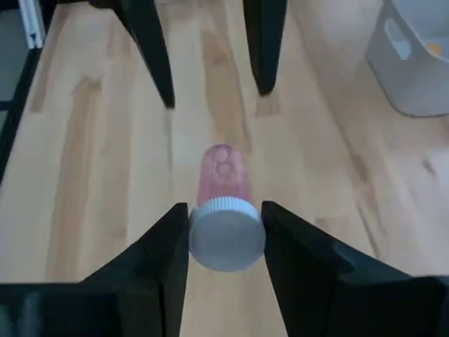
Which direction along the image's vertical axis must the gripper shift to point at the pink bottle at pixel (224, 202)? In the picture, up.
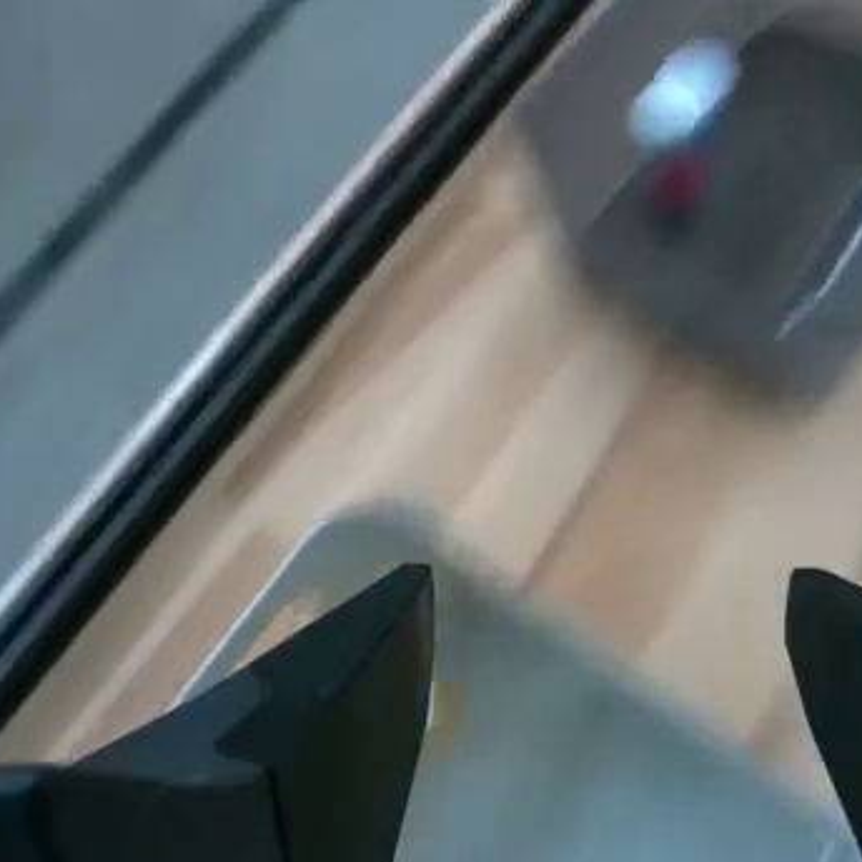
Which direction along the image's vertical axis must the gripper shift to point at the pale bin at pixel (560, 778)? In the picture, down.
